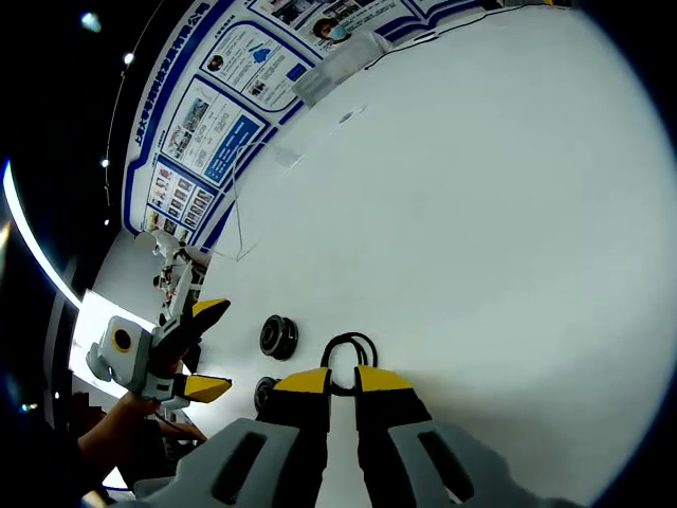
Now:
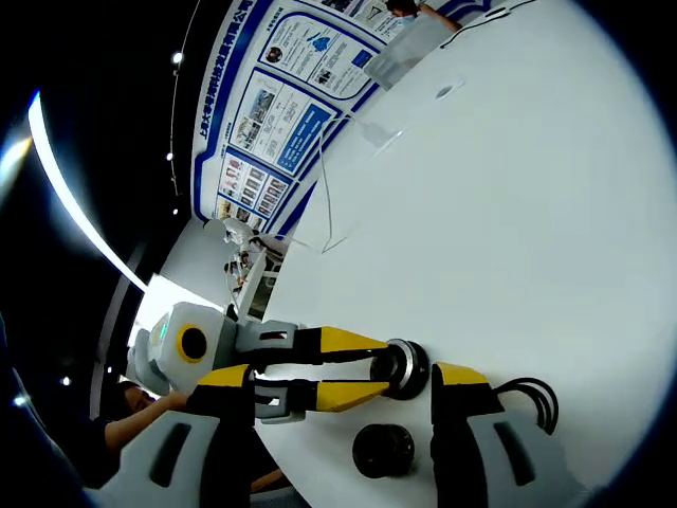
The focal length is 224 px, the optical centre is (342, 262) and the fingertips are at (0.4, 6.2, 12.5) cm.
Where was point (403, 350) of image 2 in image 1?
[278, 322]
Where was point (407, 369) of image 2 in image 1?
[278, 336]
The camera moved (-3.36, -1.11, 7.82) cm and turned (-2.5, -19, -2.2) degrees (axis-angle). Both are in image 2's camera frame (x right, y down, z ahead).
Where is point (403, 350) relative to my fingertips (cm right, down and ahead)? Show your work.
In image 1: (278, 322)
Lens distortion: too large to triangulate
Depth ≈ 13.2 cm
Right of the camera ≈ 3.9 cm
Down from the camera ≈ 5.7 cm
From the fingertips = (right, down, depth) - fingertips = (3.9, 5.7, 13.2) - (0.4, 6.2, 12.5) = (3.5, -0.5, 0.7) cm
Between the fingers? maybe
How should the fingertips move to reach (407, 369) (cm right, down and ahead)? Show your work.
In image 1: (278, 336)
Lens distortion: too large to triangulate
Depth ≈ 12.2 cm
Right of the camera ≈ 3.9 cm
Down from the camera ≈ 6.6 cm
From the fingertips = (right, down, depth) - fingertips = (3.9, 6.6, 12.2) - (0.4, 6.2, 12.5) = (3.5, 0.4, -0.3) cm
Between the fingers? maybe
